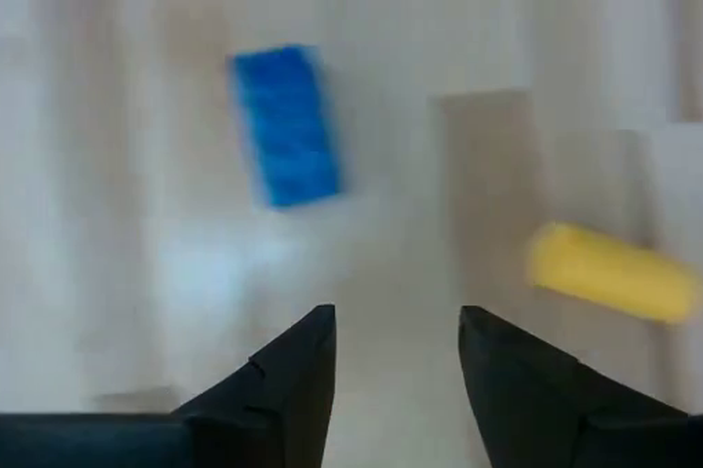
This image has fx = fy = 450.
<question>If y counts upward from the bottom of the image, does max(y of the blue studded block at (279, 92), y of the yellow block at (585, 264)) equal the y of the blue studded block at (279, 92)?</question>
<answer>yes</answer>
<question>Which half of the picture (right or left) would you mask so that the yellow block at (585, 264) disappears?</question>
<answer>right</answer>
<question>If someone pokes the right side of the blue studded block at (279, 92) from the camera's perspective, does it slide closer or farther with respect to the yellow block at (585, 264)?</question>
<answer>farther</answer>
